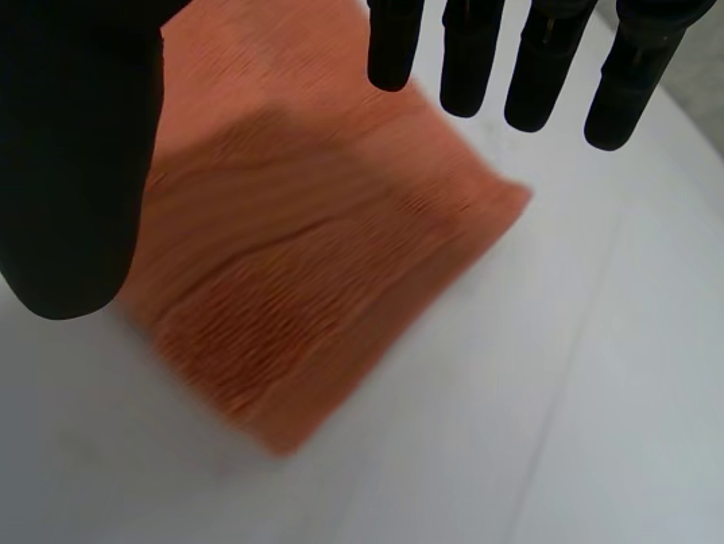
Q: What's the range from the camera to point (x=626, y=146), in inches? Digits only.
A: 16.4
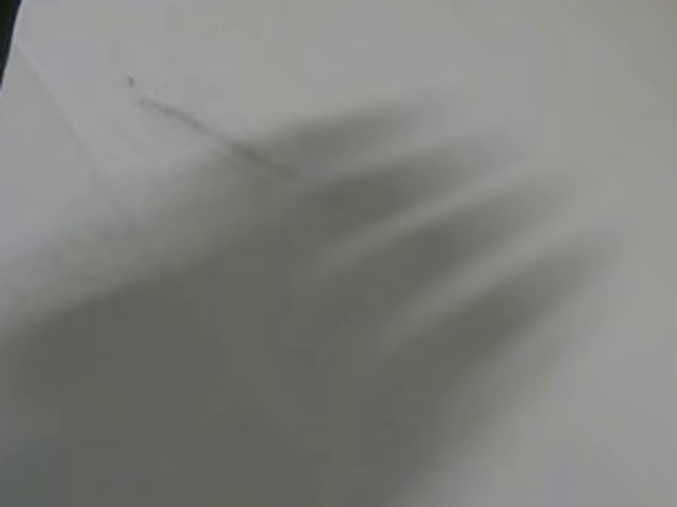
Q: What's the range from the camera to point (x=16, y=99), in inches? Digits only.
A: 8.4
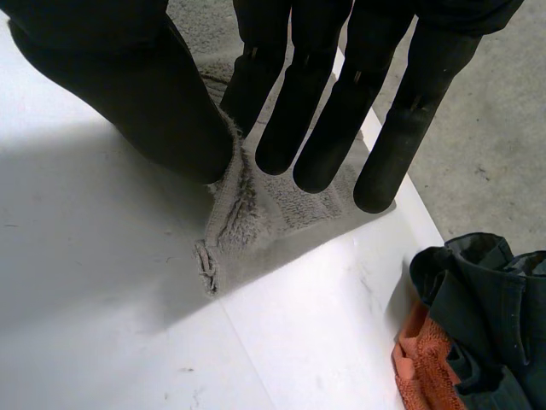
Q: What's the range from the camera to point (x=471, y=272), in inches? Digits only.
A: 10.3
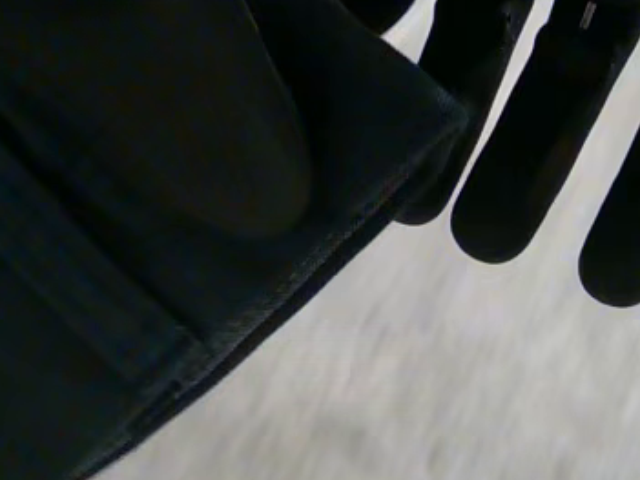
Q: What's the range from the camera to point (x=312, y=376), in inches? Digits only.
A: 22.1
